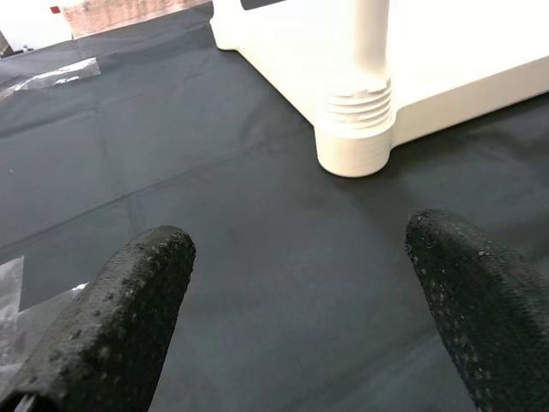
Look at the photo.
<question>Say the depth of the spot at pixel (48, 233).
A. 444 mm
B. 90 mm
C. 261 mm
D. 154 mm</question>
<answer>C</answer>
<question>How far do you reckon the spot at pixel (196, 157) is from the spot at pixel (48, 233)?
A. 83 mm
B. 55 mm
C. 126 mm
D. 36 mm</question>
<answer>C</answer>
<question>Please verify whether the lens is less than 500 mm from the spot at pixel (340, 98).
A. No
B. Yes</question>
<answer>B</answer>
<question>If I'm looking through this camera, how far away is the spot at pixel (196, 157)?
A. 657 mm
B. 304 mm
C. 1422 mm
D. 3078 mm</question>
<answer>B</answer>
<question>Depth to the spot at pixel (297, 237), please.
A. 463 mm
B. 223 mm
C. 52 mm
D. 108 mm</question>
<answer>B</answer>
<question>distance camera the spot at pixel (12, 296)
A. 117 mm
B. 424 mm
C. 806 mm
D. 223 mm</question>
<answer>D</answer>
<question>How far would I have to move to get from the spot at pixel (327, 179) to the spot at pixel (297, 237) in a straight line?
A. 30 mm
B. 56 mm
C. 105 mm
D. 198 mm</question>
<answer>B</answer>
